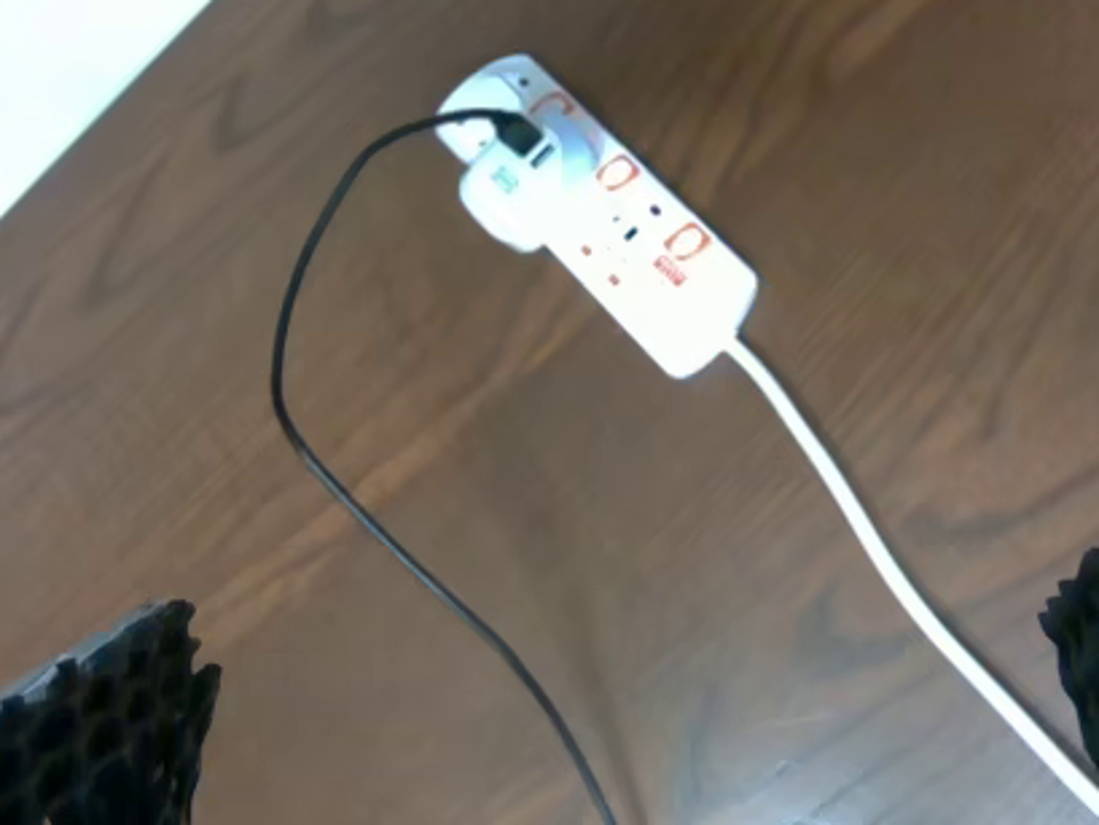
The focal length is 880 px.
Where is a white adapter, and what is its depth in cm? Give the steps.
Pixel: (570, 197)
Endpoints: (557, 254), (643, 162)
Size in pixels = sqrt((643 - 557)**2 + (254 - 162)**2) = 126 px
Physical size ~ 6.5 cm
Distance from the camera = focal length * physical size / size in pixels = 880 * 6.5 / 126 = 45.4 cm
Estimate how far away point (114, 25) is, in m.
0.555
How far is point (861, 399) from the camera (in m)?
0.420
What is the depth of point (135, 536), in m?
0.522
